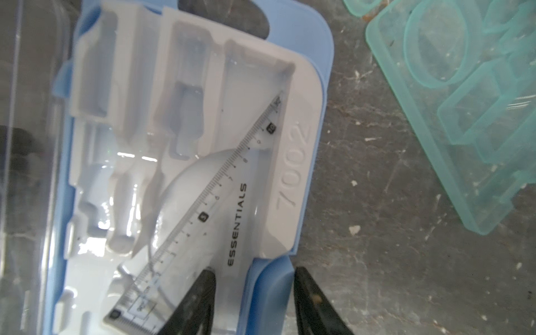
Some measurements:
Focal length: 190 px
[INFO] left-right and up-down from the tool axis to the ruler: left: 52 mm, down: 2 mm
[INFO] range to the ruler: 83 mm
